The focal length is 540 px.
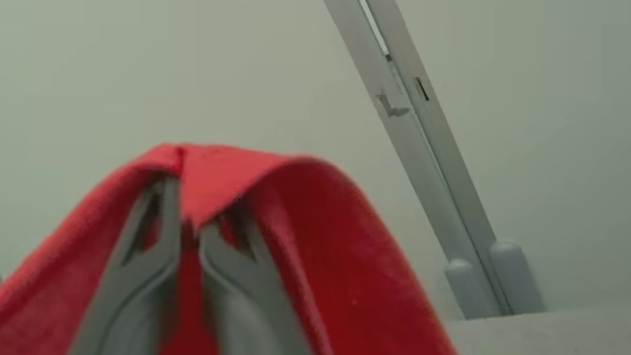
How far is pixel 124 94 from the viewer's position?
80.0cm

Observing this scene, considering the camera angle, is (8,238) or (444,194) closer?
(444,194)

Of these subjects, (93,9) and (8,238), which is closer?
(93,9)

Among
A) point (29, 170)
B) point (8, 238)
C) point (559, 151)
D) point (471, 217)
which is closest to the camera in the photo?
point (559, 151)

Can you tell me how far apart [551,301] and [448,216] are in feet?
0.573

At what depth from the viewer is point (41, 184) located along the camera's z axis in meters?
0.930

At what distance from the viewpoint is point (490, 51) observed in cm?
68.2

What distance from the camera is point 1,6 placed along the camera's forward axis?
77.2 centimetres

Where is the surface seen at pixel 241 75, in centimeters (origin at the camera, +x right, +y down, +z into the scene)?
(-9.9, -14.1, 74.7)

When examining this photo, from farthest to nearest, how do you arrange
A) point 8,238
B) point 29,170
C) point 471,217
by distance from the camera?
point 8,238, point 29,170, point 471,217

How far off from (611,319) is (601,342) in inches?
1.05

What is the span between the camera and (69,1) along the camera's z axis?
2.449 feet

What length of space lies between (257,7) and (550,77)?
0.346m

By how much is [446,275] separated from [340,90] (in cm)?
29.7

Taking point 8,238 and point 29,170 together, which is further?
point 8,238

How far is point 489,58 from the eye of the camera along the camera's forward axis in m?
0.688

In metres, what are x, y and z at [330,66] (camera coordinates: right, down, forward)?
(0.019, -0.142, 0.717)

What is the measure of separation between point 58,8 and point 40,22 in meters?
0.049

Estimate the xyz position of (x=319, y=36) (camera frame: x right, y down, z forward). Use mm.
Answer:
(6, -178, 701)

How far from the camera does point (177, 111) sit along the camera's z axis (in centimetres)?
79.5

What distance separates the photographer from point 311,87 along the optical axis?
0.735 meters

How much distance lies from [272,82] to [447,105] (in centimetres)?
21.8

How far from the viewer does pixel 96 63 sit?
0.785m
